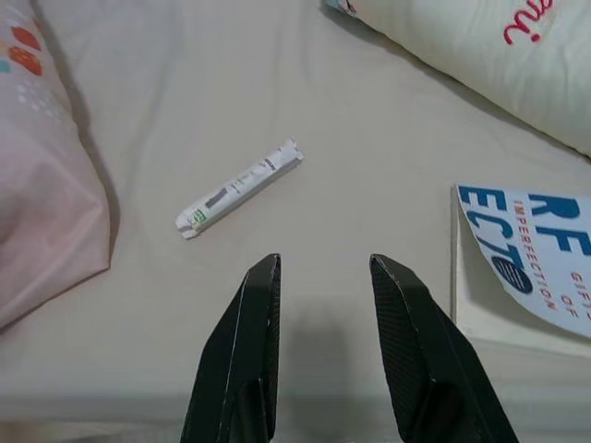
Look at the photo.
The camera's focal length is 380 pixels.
<question>Estimate the real-world distance between pixel (221, 387) and the tube @ (239, 187). A rough figure will do.</question>
<answer>About 31 centimetres</answer>
<question>Give me the range from the camera to the book. A rough figure will do.</question>
<answer>About 29 centimetres</answer>
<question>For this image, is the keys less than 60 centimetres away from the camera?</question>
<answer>No keys in this image</answer>
